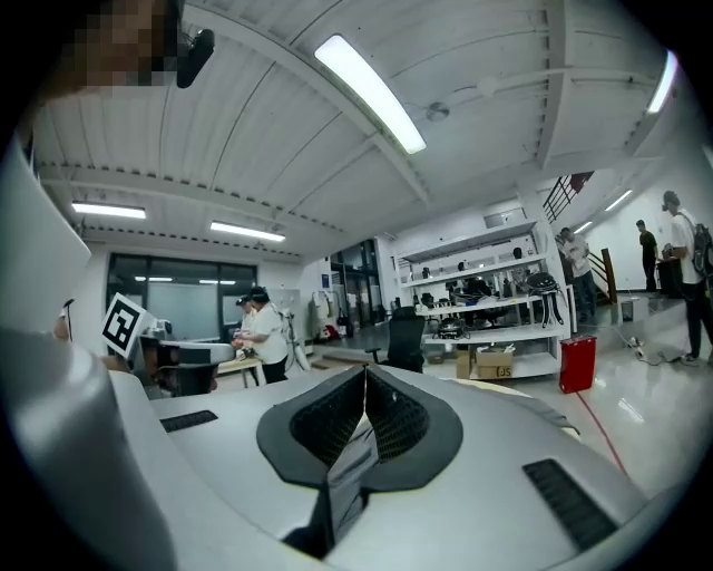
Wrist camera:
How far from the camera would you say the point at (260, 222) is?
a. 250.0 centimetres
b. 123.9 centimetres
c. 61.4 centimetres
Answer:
a
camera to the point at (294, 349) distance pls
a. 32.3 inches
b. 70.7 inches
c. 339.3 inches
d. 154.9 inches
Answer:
b
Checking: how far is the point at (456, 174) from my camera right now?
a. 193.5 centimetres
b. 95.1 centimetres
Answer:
a
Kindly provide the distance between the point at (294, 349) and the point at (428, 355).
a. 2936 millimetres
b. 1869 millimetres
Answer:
b
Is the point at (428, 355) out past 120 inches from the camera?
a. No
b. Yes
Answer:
a
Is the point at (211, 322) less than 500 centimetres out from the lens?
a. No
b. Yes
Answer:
b
